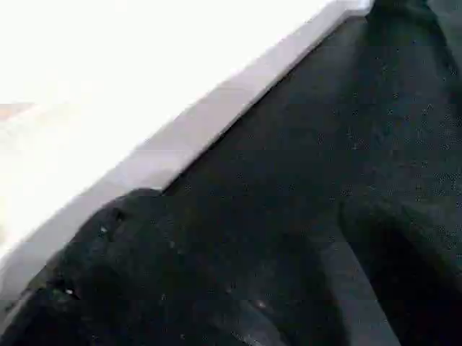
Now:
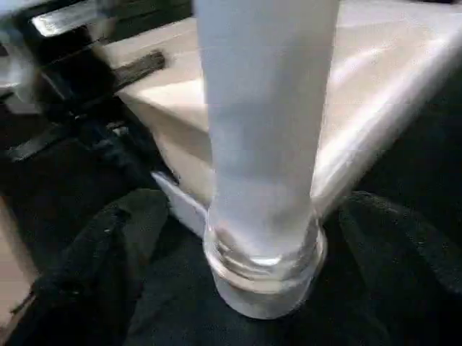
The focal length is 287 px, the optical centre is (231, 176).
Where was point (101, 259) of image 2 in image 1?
on the gripper
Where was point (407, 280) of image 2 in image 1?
on the gripper
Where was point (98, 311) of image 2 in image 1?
on the gripper
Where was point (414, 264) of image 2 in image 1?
on the gripper
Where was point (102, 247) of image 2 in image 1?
on the gripper
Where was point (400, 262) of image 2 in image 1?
on the gripper
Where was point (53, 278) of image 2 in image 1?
on the gripper
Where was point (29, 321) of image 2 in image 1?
on the gripper
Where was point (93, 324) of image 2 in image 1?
on the gripper
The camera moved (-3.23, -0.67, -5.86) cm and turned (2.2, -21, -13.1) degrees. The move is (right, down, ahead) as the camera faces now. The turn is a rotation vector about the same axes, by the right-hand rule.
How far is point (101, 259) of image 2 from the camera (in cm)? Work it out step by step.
Same point in image 1: it moves with the camera, so can't triangulate
Depth by eye ≈ 6.7 cm
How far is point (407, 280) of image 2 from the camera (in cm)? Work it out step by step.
Same point in image 1: it moves with the camera, so can't triangulate
Depth by eye ≈ 7.1 cm
